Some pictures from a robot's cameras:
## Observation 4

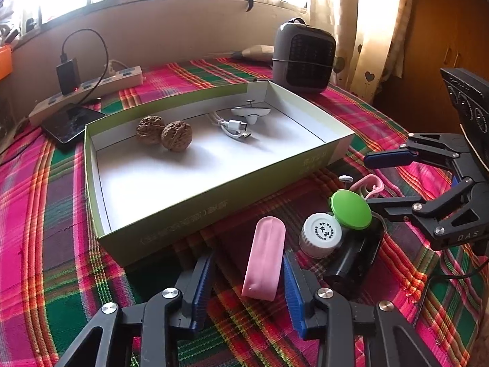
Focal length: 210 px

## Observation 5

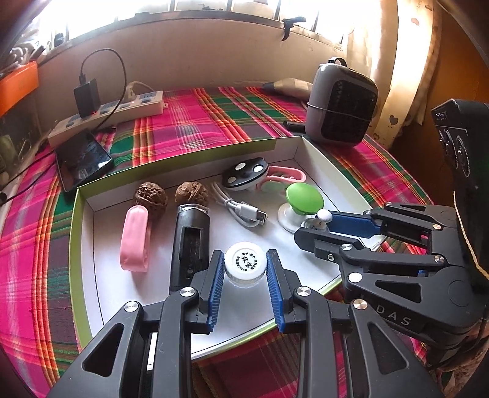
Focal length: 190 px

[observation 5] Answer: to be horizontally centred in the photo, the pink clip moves right.
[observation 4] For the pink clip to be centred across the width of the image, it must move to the left.
